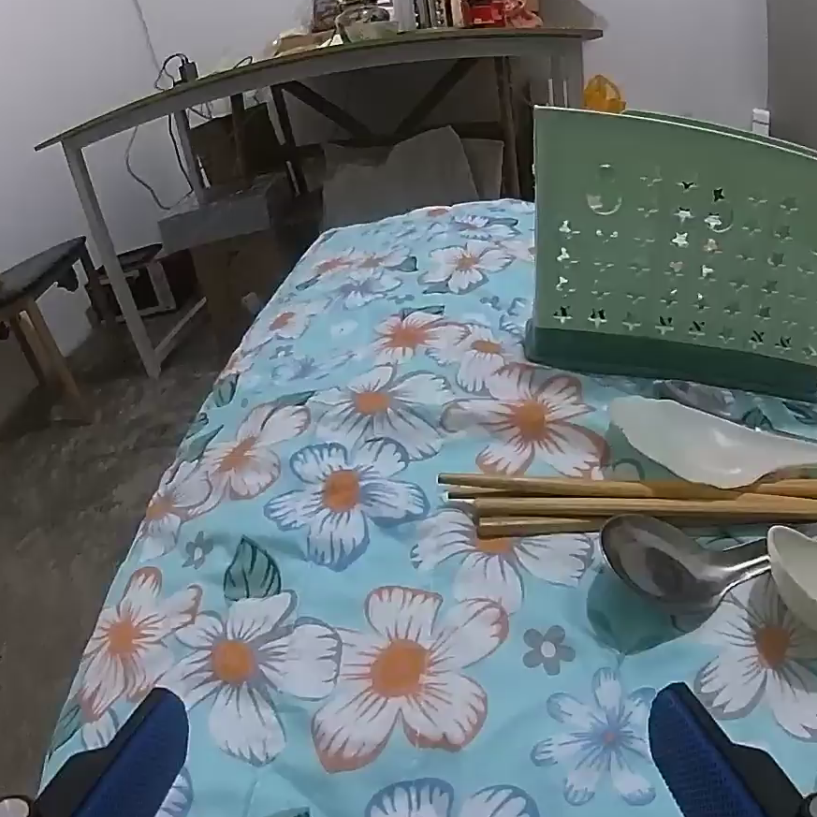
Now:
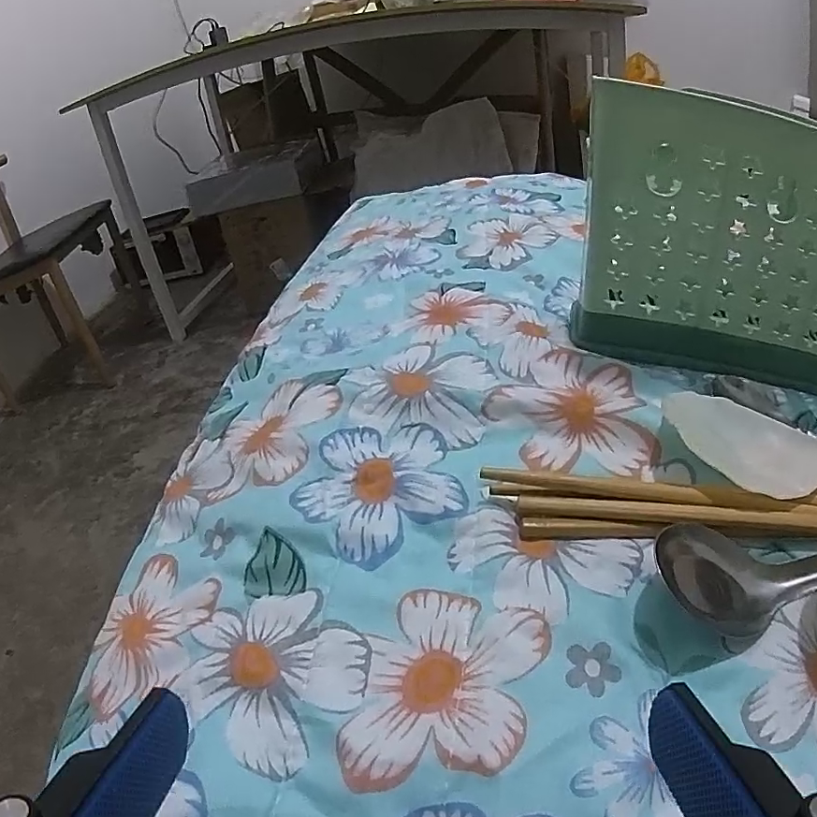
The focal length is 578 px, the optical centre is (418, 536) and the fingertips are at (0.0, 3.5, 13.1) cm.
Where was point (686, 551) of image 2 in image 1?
[632, 540]
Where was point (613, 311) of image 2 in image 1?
[563, 325]
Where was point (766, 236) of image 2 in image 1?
[706, 246]
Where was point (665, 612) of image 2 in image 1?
[616, 597]
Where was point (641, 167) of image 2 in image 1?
[583, 188]
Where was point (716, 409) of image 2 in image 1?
[662, 411]
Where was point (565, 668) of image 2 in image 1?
[522, 651]
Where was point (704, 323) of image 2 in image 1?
[650, 332]
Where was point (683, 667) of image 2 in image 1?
[636, 646]
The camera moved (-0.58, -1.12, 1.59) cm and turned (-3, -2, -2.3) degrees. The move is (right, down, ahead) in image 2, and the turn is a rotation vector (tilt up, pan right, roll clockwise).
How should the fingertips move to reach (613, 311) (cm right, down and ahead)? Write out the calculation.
In image 1: (563, 325)
Lens distortion: too large to triangulate
Depth ≈ 26.1 cm
Right of the camera ≈ 9.7 cm
Down from the camera ≈ -11.2 cm
Offset = (right, down, depth) - fingertips = (9.7, -11.2, 26.1) - (0.0, 3.5, 13.1) = (9.7, -14.7, 13.0) cm
If I closed now, would that point be between the fingertips? no
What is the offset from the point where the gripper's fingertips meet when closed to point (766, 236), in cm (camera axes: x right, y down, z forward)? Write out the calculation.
In image 1: (706, 246)
Lens distortion: too large to triangulate
Depth ≈ 20.8 cm
Right of the camera ≈ 16.4 cm
Down from the camera ≈ -14.1 cm
Offset = (right, down, depth) - fingertips = (16.4, -14.1, 20.8) - (0.0, 3.5, 13.1) = (16.4, -17.6, 7.7) cm
If I closed now, would that point be between the fingertips? no
